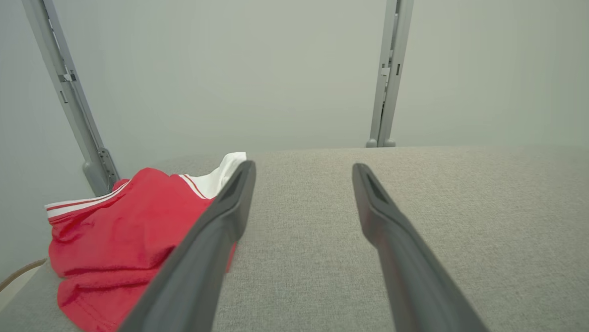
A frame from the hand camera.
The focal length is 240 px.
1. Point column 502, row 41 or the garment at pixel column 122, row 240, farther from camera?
Looks like point column 502, row 41.
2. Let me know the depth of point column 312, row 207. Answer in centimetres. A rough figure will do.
It's 34 cm away.
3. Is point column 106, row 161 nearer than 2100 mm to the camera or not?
Yes.
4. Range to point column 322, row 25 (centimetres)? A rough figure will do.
It's 70 cm away.
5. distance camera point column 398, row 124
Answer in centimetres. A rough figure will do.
Point column 398, row 124 sits about 85 cm away.
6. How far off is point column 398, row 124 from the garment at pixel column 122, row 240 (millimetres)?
Roughly 840 mm.
